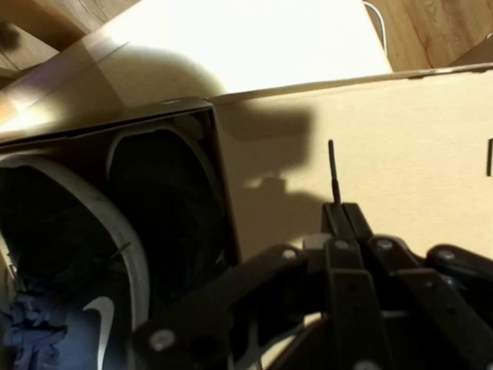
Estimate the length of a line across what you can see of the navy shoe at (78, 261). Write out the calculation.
True span ≈ 12.0 cm
Opposite edges: (12, 266), (145, 257)
Span in pixels = √((145 − 12)² + (266 − 257)²) = 133 px
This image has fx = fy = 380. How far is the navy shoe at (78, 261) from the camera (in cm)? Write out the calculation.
Distance from the camera = focal length × true span ÷ span in pixels = 380 × 12.0 ÷ 133 = 34.3 cm
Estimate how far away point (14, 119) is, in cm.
35.2
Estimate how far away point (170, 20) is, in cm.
36.8
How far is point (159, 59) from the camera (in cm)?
37.4
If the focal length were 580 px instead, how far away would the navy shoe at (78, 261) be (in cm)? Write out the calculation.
Distance from the camera = focal length × true span ÷ span in pixels = 580 × 12.0 ÷ 133 = 52.3 cm
